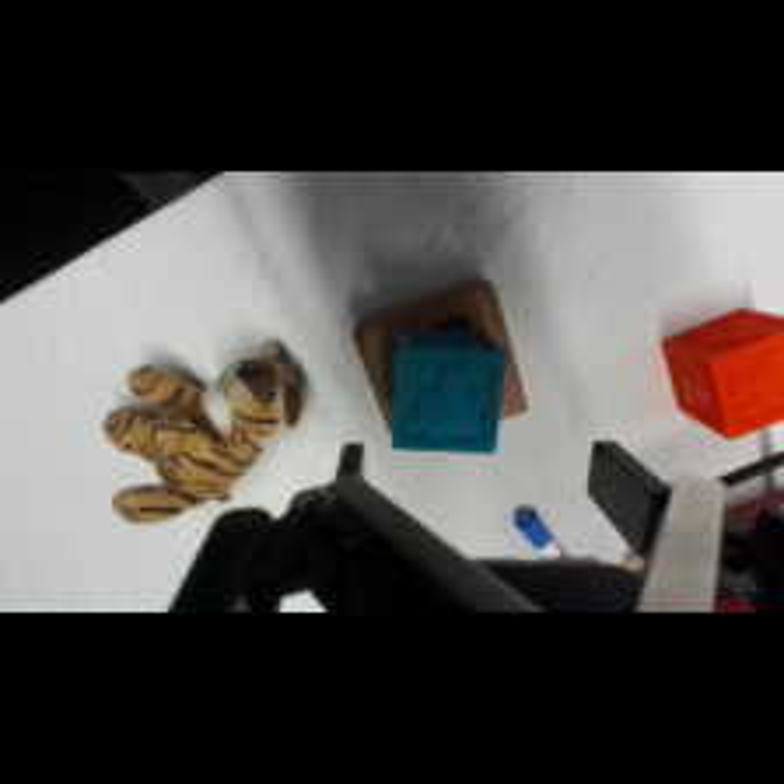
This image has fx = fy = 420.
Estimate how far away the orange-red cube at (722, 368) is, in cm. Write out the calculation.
True size: about 7.7 cm
Opposite edges: (722, 316), (722, 435)
Apparent size = 435 - 316 = 119 px
Depth = focal length * true size / apparent size = 420 * 7.7 / 119 = 27.2 cm
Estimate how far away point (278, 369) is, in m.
0.27
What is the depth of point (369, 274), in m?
0.28
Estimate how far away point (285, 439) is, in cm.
31.8
